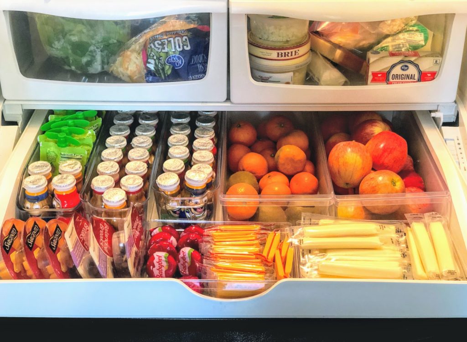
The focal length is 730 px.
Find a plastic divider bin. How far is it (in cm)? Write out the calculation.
Location: (217, 284)
Edge pixels: (148, 238), (293, 276)
Apparent size = √((293 − 148)² + (276 − 238)²) = 150 px
Physical size ≈ 21.9 cm
Depth = focal length × physical size / apparent size = 730 × 21.9 / 150 = 106.6 cm
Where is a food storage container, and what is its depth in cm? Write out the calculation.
Location: (404, 199)
Edge pixels: (379, 219), (426, 142)
Apparent size = √((426 − 379)² + (219 − 142)²) = 90 px
Physical size ≈ 14.8 cm
Depth = focal length × physical size / apparent size = 730 × 14.8 / 90 = 120.0 cm
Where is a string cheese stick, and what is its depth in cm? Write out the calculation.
Location: (339, 243)
Edge pixels: (298, 243), (382, 243)
Apparent size = 382 − 298 = 84 px
Physical size ≈ 12.8 cm
Depth = focal length × physical size / apparent size = 730 × 12.8 / 84 = 111.2 cm
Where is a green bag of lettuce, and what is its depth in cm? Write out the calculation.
Location: (82, 41)
Edge pixels: (39, 35), (122, 45)
Apparent size = √((122 − 39)² + (45 − 35)²) = 84 px
Physical size ≈ 14.1 cm
Depth = focal length × physical size / apparent size = 730 × 14.1 / 84 = 122.5 cm
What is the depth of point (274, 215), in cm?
120.9
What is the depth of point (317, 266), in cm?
110.6
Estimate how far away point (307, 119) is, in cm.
145.1
